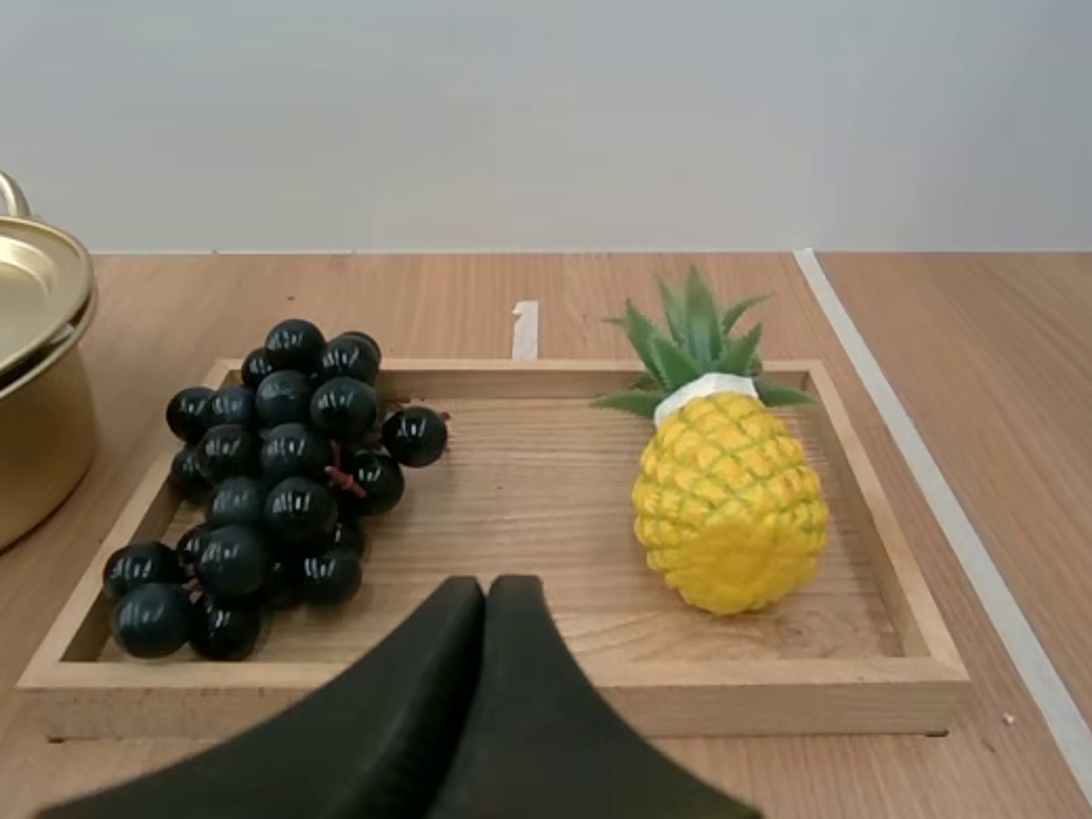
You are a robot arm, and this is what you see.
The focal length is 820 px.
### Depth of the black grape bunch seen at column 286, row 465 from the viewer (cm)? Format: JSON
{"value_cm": 25.0}

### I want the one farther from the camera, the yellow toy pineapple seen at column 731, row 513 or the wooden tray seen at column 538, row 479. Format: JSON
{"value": "wooden tray"}

